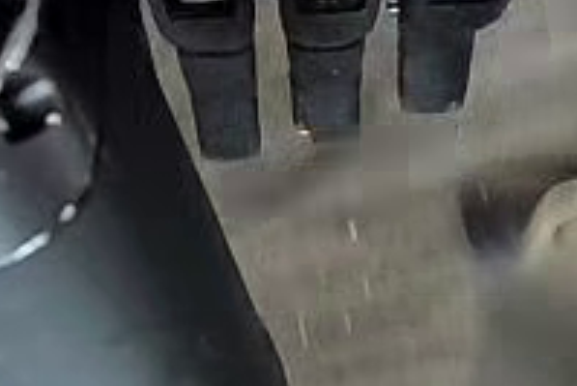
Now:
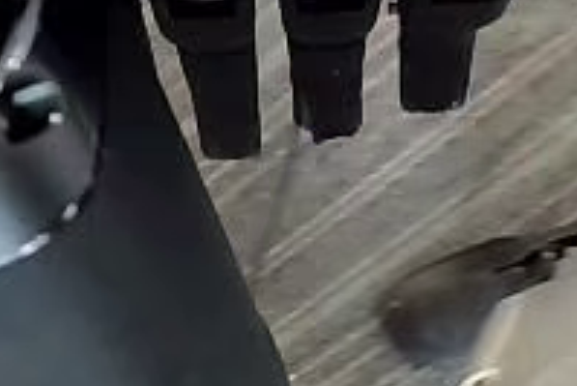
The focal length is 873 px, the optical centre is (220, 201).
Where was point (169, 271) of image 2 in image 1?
on the gripper
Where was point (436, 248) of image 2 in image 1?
[509, 153]
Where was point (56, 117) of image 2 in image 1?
on the gripper
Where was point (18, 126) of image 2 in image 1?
on the gripper
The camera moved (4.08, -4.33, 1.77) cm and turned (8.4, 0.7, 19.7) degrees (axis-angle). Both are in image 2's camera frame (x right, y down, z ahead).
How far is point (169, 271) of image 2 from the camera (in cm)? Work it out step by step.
In image 1: it moves with the camera, so can't triangulate
Estimated depth ≈ 8.1 cm
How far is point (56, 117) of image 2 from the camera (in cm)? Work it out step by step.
In image 1: it moves with the camera, so can't triangulate
Estimated depth ≈ 6.8 cm
